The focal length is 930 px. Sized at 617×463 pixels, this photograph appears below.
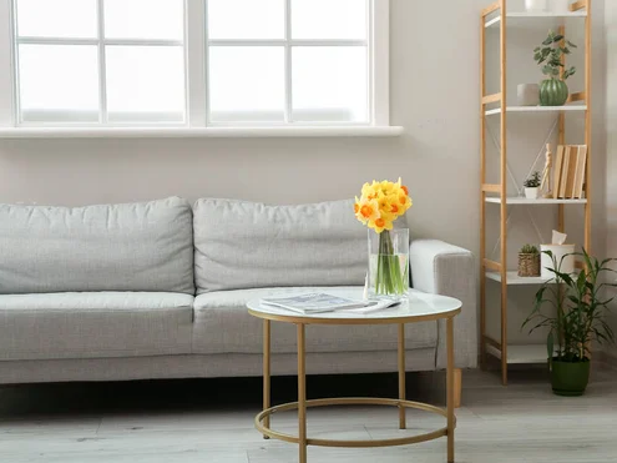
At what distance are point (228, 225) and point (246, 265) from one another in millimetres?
188

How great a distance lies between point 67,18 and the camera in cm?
419

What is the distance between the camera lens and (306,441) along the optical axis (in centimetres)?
275

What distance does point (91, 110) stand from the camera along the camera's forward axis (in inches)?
166

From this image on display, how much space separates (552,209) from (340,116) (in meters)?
1.08

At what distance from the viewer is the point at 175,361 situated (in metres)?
3.42

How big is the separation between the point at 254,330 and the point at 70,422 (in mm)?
754

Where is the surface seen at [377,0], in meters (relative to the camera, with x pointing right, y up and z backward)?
(0.31, 1.04, -4.21)

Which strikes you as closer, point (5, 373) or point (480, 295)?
point (5, 373)

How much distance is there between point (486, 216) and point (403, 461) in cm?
173

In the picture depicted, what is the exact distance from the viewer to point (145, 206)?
3952mm

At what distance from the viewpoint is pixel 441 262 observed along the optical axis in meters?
3.52

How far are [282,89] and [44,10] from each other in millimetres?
1123

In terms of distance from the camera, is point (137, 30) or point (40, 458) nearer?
point (40, 458)

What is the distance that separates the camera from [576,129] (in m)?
4.34

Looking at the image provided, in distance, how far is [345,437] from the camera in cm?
316

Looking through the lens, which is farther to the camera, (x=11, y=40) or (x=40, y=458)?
(x=11, y=40)

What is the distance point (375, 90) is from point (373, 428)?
1.65 metres

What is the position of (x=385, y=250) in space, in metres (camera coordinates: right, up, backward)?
(0.24, -0.06, -2.94)

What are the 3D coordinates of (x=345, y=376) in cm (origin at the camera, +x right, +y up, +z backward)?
(17, -65, -418)

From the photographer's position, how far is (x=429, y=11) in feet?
14.0
